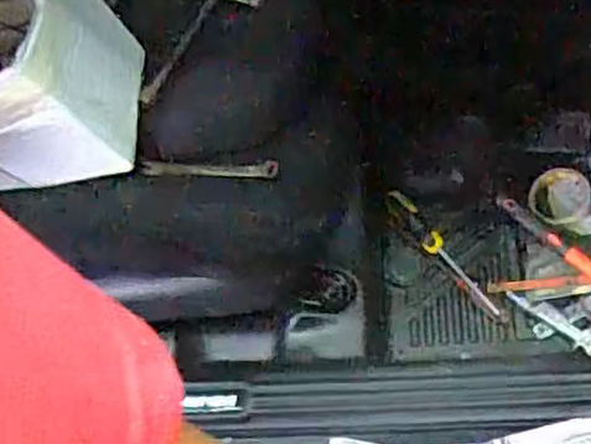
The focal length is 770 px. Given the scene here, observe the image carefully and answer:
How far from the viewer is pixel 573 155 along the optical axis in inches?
42.34

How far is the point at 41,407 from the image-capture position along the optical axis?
0.709ft

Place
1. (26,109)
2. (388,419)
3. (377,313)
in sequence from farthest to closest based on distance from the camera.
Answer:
1. (377,313)
2. (388,419)
3. (26,109)

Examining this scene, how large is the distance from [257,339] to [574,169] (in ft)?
1.676

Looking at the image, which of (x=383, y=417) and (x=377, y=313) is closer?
(x=383, y=417)

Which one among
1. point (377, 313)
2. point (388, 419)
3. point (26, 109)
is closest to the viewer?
point (26, 109)

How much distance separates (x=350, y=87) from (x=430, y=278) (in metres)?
0.286

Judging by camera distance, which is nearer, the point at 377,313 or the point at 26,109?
the point at 26,109

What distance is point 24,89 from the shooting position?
27.13 inches

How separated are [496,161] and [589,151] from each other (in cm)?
13.3

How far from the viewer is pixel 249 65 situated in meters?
0.906

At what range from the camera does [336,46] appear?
880mm

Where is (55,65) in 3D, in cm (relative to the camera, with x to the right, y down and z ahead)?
(-20.5, -13.5, 71.0)

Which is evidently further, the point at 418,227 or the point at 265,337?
the point at 418,227

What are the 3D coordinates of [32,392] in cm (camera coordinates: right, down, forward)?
(-6.9, 4.6, 21.5)

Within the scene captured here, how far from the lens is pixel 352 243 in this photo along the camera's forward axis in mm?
990

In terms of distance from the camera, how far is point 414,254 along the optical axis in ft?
3.504

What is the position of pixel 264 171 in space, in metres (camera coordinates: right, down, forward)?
(-0.030, -0.051, 0.797)

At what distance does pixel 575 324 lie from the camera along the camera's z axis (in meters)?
0.995

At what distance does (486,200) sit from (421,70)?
22.7 cm

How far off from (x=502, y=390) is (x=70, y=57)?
0.595 meters

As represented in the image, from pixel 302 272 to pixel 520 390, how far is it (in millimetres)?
305

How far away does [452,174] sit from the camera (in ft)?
3.596
